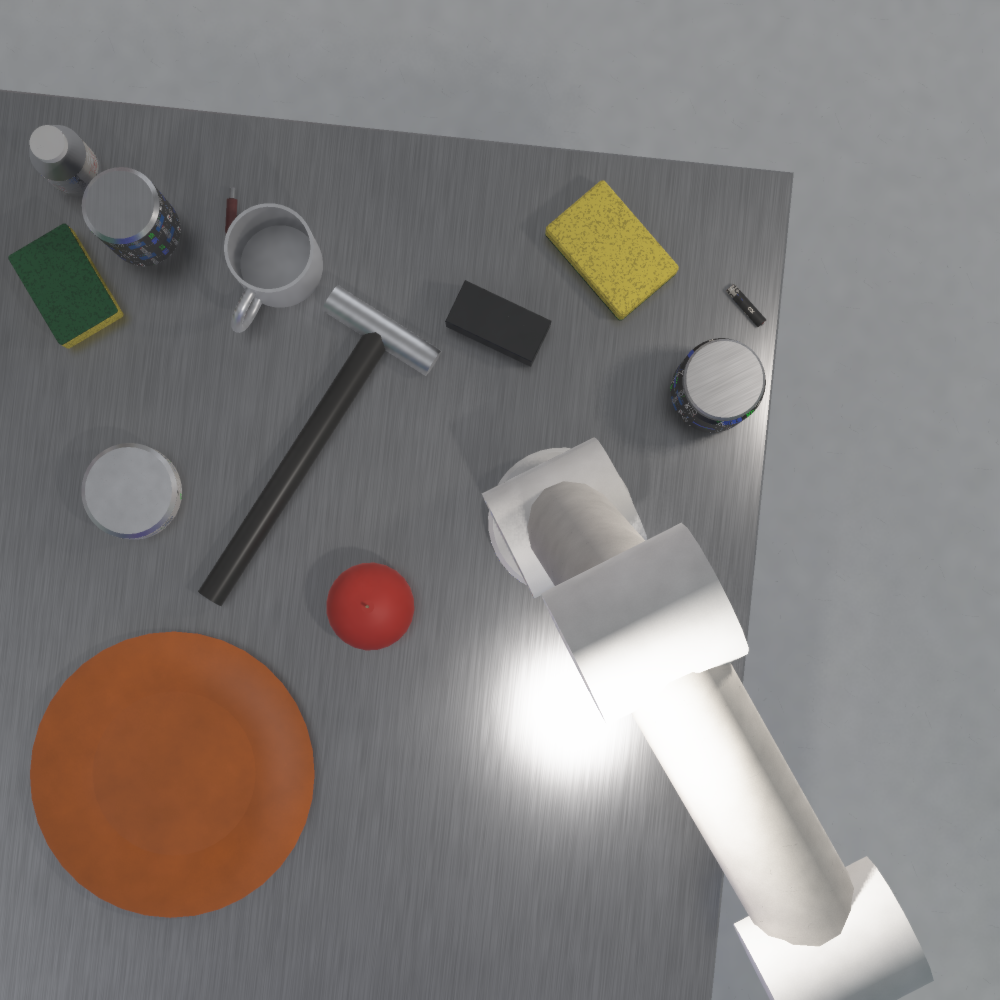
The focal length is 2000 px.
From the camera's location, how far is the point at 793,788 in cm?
137.8

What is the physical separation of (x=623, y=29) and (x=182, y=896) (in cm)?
136.1

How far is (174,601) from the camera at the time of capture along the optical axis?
1.797 meters

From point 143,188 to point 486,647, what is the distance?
1.644 ft

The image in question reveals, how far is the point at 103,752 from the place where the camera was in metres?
1.787

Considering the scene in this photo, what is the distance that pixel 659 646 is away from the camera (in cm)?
131.0

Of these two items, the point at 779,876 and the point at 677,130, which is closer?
the point at 779,876

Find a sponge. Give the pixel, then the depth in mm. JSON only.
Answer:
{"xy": [611, 250], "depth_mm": 1783}

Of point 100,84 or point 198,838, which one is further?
point 100,84

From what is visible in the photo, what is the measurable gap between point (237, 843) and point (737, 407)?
58.6 centimetres

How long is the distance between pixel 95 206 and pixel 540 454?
43.8cm

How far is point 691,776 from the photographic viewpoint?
1.355m

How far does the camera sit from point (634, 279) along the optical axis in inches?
70.15

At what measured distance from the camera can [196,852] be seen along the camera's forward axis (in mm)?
1783

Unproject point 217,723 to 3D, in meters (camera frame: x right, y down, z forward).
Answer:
(-0.253, 0.200, 1.788)

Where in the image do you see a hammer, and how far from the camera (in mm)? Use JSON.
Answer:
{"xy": [319, 428], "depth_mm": 1779}

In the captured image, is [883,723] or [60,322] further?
[883,723]

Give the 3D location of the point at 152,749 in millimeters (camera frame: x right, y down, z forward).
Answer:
(-310, 223, 1787)

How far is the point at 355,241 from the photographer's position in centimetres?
181.3
